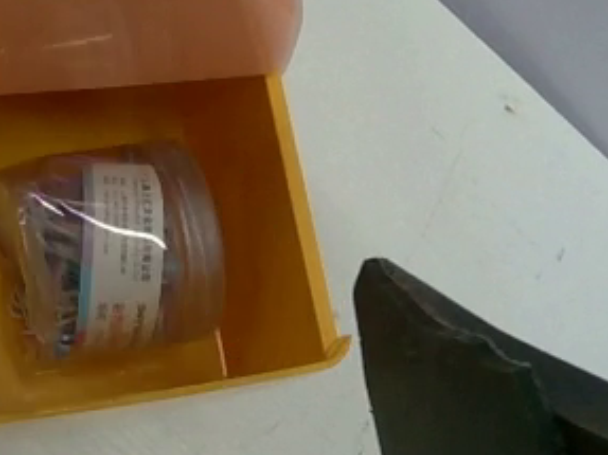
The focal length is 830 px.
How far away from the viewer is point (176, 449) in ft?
1.139

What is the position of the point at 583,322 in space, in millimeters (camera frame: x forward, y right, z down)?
(442, 137, 47)

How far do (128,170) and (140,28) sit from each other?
58 mm

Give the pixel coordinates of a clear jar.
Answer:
[111,246]

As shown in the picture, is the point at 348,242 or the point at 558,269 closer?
the point at 348,242

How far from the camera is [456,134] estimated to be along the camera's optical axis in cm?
44.5

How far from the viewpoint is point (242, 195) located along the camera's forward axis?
0.760ft

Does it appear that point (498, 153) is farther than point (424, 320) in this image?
Yes

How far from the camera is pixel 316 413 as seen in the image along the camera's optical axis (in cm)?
37.5

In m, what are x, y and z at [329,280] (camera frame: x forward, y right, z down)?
(0.395, 0.011, 0.024)

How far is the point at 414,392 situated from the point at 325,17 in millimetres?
337

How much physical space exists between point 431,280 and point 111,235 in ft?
0.785

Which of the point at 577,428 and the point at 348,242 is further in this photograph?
the point at 348,242

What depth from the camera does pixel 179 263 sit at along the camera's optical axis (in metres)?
0.208

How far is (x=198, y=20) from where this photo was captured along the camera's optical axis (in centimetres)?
17.3

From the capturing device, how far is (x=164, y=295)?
20.5cm

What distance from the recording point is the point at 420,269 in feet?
1.361

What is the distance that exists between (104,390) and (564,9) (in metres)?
0.314
